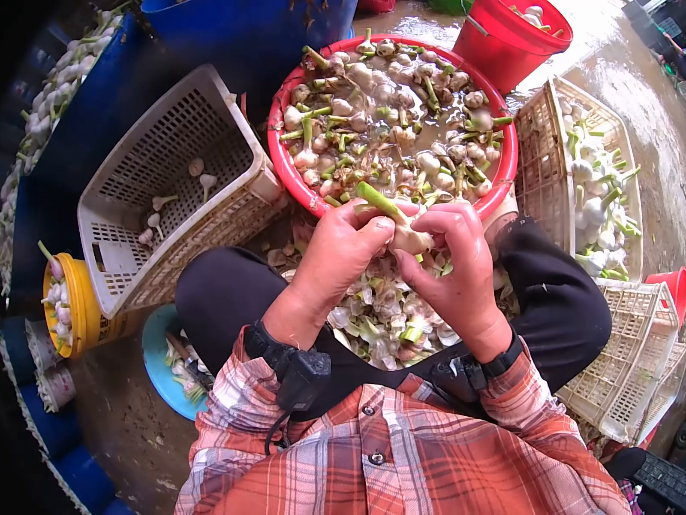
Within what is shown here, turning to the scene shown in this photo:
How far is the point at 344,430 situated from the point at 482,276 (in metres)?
0.21

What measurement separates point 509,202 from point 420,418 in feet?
1.87

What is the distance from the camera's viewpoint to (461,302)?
225 millimetres

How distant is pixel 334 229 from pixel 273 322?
0.10 metres

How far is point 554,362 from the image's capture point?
26.0 centimetres

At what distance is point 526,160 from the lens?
0.57 meters

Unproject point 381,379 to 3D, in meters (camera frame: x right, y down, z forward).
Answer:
(0.056, 0.191, 0.380)

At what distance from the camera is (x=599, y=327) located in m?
0.23

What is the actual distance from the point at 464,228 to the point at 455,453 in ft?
0.65

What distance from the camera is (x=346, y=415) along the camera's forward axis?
27.4cm

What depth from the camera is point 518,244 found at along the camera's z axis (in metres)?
0.47

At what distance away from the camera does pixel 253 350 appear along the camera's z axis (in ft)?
0.77

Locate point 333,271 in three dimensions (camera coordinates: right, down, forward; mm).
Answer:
(-8, 12, 226)

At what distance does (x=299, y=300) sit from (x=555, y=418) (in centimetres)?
33.0

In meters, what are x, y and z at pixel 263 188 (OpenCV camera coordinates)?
(-0.163, -0.137, 0.508)

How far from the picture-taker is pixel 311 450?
188mm

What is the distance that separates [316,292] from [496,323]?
18.4 centimetres

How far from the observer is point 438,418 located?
0.22 metres
